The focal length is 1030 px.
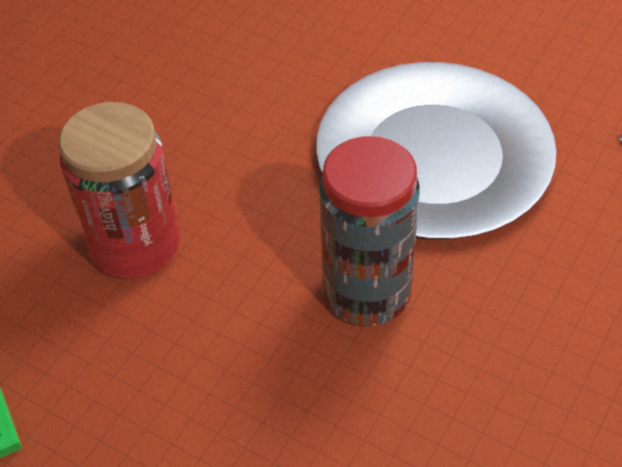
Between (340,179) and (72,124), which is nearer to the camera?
(340,179)

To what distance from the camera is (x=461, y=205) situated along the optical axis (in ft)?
2.826

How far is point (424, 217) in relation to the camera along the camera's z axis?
2.787ft

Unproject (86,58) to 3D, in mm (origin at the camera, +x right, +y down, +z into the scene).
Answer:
(-216, -168, 996)

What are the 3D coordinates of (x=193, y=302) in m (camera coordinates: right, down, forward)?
(-0.093, 0.054, 0.818)

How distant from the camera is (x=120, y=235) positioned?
0.783 meters

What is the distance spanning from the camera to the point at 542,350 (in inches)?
30.75

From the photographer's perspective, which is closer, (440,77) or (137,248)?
(137,248)

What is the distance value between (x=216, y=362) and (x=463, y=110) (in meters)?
0.332

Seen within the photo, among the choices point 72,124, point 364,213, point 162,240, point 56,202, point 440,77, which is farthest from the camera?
point 440,77

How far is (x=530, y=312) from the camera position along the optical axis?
0.802m

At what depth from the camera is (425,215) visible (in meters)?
0.851

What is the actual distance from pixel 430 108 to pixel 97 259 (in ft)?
1.079

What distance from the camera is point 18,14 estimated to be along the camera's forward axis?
104.0cm

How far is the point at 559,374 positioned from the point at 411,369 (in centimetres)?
10.9

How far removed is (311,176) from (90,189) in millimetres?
220

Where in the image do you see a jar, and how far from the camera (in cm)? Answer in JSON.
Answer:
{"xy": [368, 229], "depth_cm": 69.8}

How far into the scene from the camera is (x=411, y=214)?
0.709 meters
